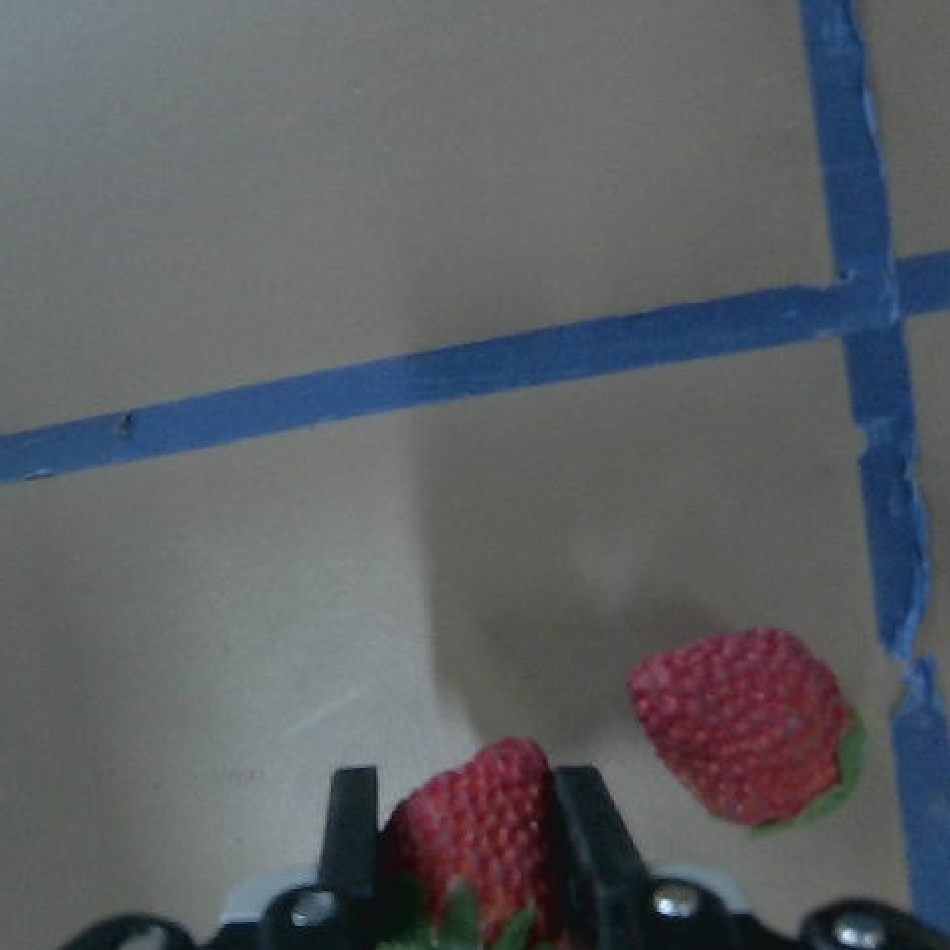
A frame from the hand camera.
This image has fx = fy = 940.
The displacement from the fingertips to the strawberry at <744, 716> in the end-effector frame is 4.2 cm to the right, 2.4 cm up and 1.3 cm back.
